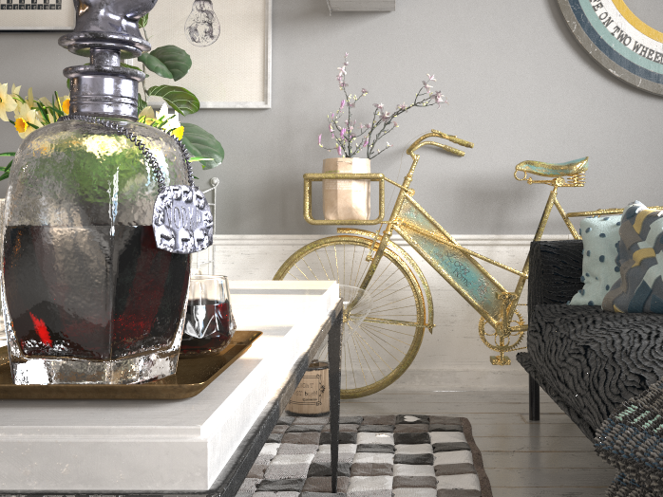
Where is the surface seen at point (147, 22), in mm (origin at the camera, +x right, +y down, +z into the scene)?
(-728, -896, 3310)

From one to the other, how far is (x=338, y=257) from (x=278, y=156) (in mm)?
460

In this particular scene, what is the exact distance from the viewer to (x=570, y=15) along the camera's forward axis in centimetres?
318

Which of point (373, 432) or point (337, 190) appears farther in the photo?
point (337, 190)

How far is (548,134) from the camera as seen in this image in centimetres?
323

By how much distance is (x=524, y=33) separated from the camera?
323 centimetres

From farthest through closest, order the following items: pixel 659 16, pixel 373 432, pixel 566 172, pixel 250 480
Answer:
pixel 659 16 > pixel 566 172 > pixel 373 432 > pixel 250 480

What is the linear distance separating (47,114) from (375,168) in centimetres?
208

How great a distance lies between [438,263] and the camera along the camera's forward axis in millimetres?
3088

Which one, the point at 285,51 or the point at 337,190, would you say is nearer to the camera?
the point at 337,190

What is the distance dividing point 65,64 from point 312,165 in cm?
107

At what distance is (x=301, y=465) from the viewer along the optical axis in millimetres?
2240

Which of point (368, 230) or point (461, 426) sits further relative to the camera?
point (368, 230)

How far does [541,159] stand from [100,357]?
109 inches

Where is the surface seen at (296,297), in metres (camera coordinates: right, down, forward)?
(-0.06, 0.09, 1.60)

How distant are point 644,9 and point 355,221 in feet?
4.71

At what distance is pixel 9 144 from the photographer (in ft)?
11.1

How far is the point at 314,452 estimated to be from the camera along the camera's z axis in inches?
93.6

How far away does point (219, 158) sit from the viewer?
306 cm

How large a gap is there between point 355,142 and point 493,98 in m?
0.57

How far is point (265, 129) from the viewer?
10.9 feet

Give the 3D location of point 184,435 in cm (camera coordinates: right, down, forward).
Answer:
(-10, 13, 61)

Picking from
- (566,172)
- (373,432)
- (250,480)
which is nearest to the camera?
(250,480)
